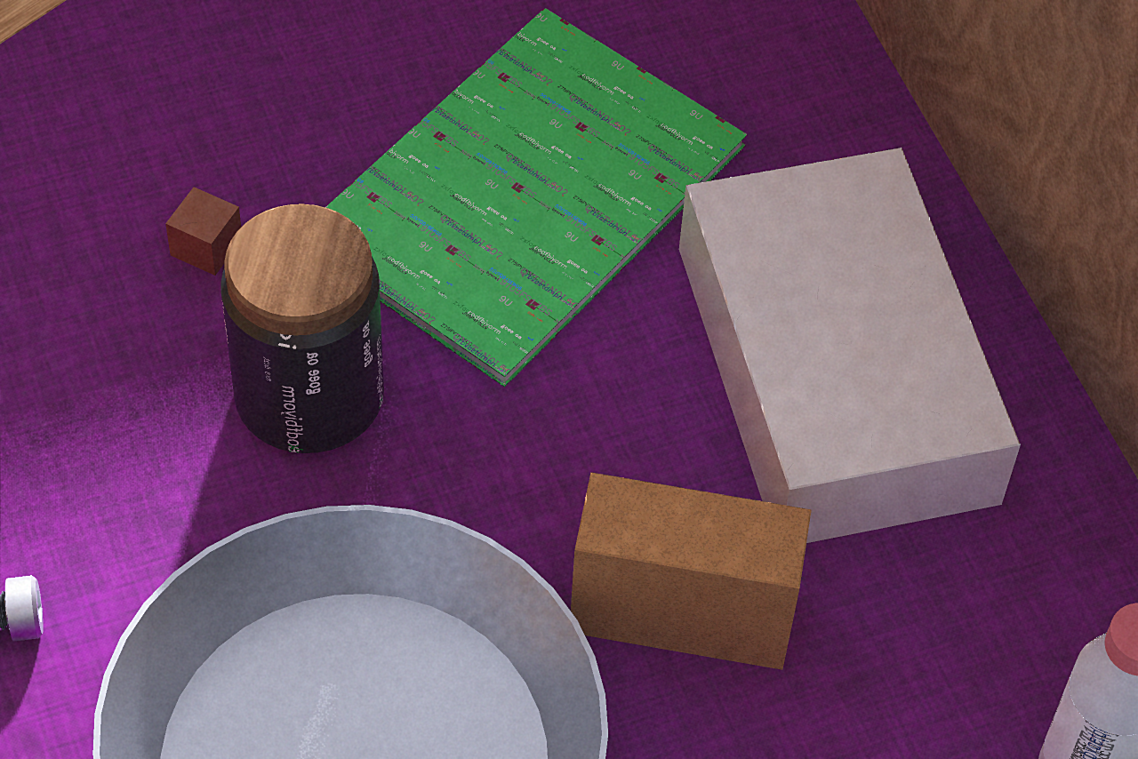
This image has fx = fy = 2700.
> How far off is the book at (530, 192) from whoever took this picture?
148 cm
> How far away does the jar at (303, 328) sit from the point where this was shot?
130 cm
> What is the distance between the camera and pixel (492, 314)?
144 cm
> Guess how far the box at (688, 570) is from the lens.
127 cm
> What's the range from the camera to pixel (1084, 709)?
123 cm
